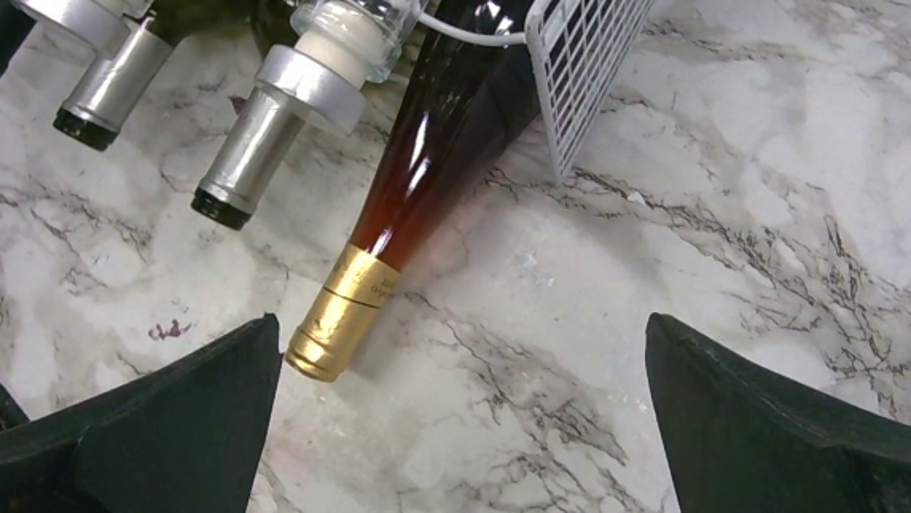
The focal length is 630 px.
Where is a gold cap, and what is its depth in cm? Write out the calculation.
Position in the image: (360, 284)
Opposite edges: (306, 375), (375, 258)
Apparent span = √((375 - 306)² + (375 - 258)²) = 136 px
Real span ≈ 6.1 cm
Depth = focal length × real span / apparent span = 630 × 6.1 / 136 = 28.3 cm
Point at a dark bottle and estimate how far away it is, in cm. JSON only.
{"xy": [261, 137], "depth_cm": 30.1}
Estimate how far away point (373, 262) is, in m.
0.285
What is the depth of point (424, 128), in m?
0.287
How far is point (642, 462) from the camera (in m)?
0.292
